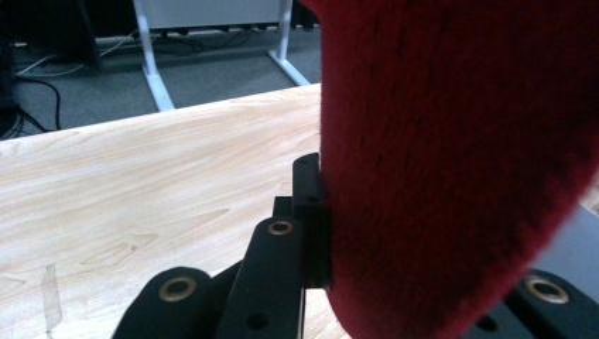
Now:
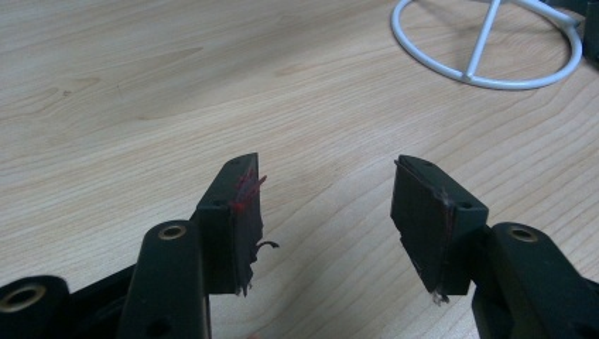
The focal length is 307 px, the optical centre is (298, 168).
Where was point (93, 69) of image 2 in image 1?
[151, 226]
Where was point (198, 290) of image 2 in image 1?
on the gripper
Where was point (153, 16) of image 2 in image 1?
[189, 176]
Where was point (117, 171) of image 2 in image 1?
hidden
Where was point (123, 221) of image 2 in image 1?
out of view
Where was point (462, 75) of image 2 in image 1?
hidden
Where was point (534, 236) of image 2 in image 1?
on the gripper
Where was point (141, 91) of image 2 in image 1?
[189, 247]
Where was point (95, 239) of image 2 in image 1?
out of view
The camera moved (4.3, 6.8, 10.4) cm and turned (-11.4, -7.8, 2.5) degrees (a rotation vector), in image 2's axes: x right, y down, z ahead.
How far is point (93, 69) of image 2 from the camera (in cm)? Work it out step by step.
In image 1: (151, 226)
Lens distortion: small
Corrected for the turn = (151, 226) rotated by (11.4, 7.8, -2.5) degrees = (203, 168)
Disparity in x = 203 - 93 = 110 px
Pixels from centre = 203 - 298 = -95 px
Depth = (focal length · move right - pixels from centre · move ahead) / disparity = (307 · 4.3 - (-95) · 10.4) / 110 = (1320.1 - (-988)) / 110 = 2308.1 / 110 = 21.0 cm
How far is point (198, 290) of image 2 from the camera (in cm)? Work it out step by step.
In image 1: it moves with the camera, so can't triangulate
Depth ≈ 5.4 cm
